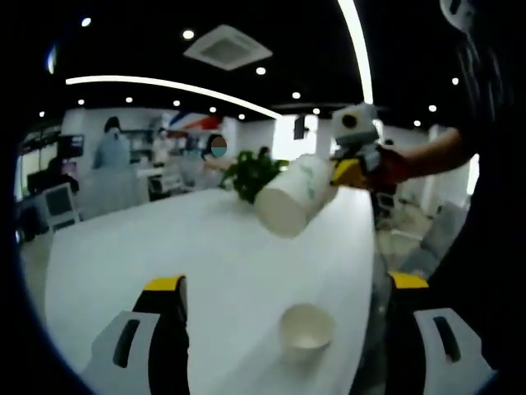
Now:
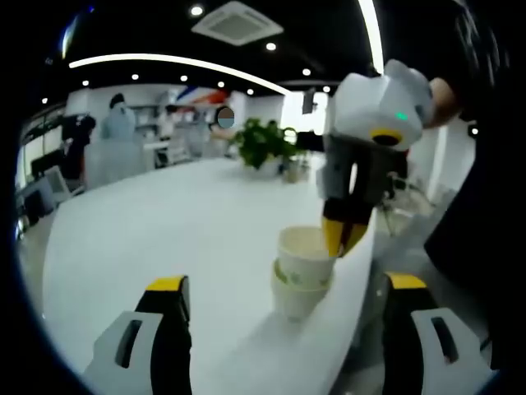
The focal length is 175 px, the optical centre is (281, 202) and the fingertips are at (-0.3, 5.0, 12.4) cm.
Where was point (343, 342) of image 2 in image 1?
[350, 360]
